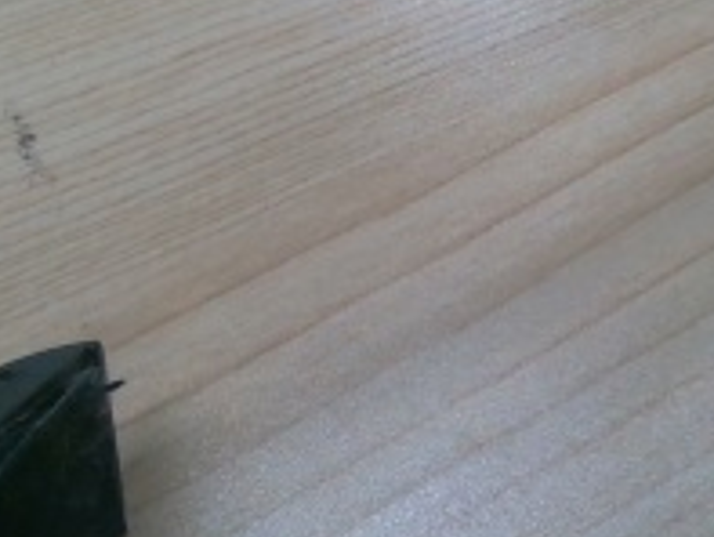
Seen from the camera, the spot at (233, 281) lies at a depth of 112 mm.
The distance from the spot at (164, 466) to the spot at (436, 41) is 80 mm.
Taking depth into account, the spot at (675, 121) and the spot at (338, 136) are 52 mm apart.
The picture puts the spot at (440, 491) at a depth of 94 mm.
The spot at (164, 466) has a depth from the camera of 99 mm.
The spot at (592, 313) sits 105 mm from the camera.
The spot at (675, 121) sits 121 mm from the camera.
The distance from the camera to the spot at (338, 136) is 124 mm.
